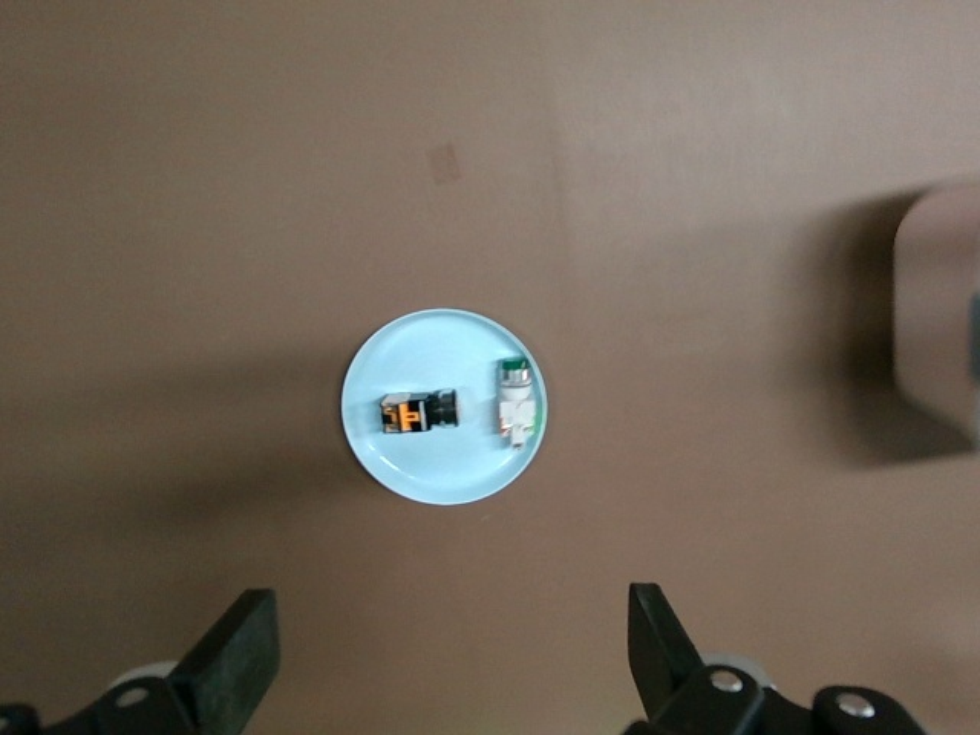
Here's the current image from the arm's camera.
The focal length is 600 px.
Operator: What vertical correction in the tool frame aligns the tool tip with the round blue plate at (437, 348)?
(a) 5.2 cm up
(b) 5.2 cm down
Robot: (a) 5.2 cm up
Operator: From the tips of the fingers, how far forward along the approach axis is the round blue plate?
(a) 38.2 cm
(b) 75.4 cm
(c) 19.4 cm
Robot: (a) 38.2 cm
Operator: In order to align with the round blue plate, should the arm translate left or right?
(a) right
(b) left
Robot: (b) left
